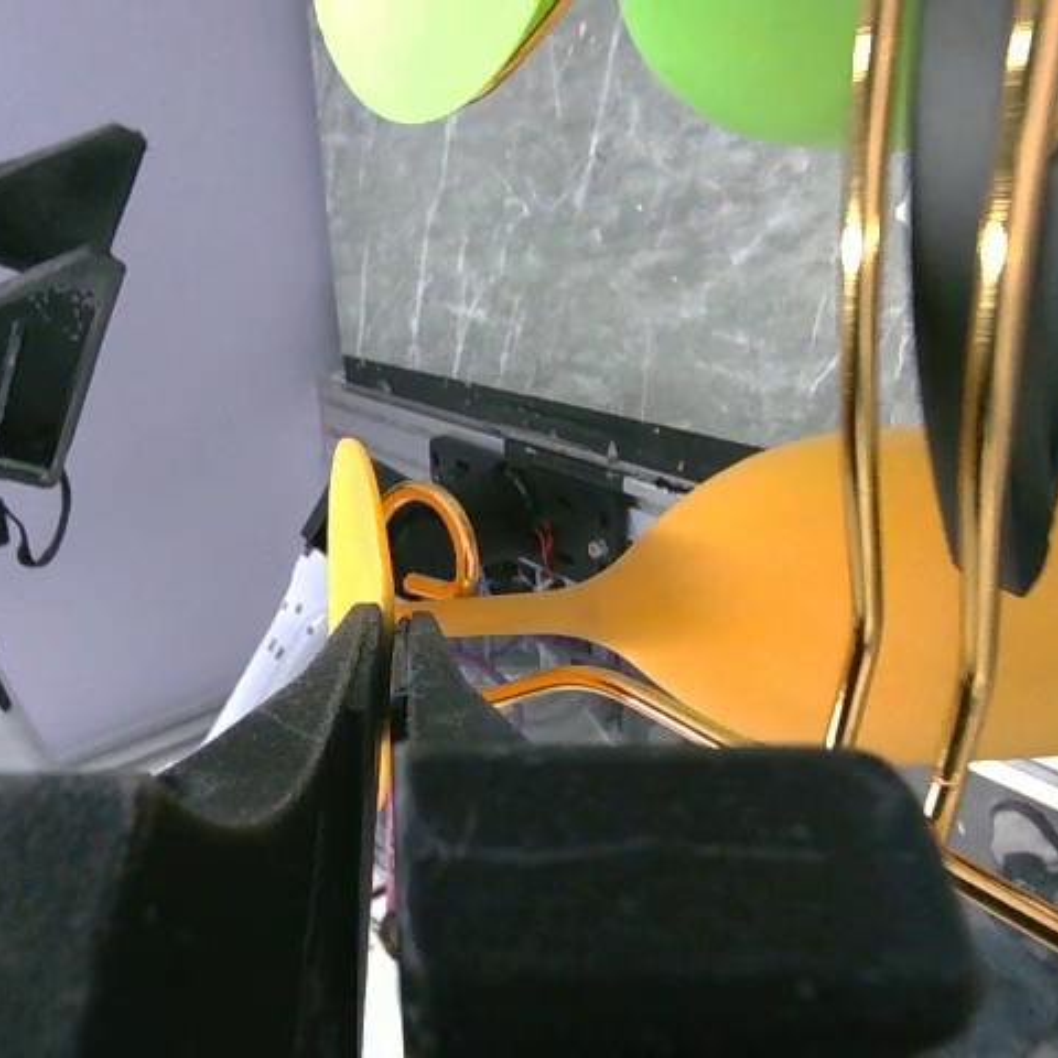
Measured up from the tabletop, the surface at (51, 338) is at 31.8 centimeters.
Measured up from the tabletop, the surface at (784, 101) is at 17.7 centimeters.
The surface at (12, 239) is 30.9 centimeters above the tabletop.
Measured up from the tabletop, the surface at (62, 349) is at 31.5 centimeters.
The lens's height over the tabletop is 37.3 centimeters.
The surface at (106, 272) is 30.1 centimeters above the tabletop.
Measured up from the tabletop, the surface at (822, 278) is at 0.0 centimeters.
